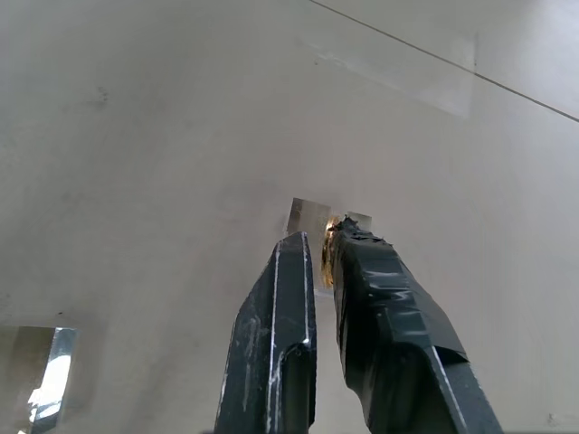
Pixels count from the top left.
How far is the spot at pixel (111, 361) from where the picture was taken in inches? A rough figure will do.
Somewhere near 5 in.
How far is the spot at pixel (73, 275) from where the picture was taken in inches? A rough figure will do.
Somewhere near 5 in.
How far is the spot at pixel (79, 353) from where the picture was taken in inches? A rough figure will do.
Somewhere near 5 in.
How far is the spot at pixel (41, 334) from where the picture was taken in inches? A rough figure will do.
Somewhere near 5 in.
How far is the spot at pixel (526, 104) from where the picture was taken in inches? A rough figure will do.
Somewhere near 8 in.
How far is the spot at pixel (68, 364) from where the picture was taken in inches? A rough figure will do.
Somewhere near 5 in.
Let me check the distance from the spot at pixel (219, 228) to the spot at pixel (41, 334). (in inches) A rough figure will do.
Around 3 in.
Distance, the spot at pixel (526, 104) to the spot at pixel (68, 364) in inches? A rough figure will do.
I'd say 11 in.
